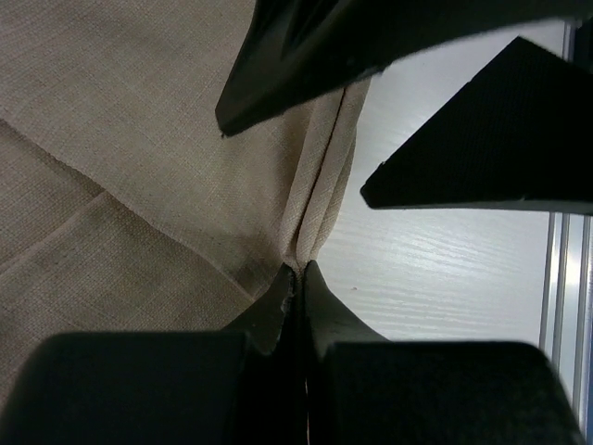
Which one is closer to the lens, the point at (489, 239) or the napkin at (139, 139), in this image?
The napkin at (139, 139).
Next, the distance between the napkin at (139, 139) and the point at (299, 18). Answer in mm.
~82 mm.
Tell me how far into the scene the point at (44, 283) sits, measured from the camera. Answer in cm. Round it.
~11 cm.
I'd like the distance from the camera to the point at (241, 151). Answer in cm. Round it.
~15 cm.
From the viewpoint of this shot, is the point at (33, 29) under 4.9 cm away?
No.
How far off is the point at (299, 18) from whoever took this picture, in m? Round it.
~0.08 m.
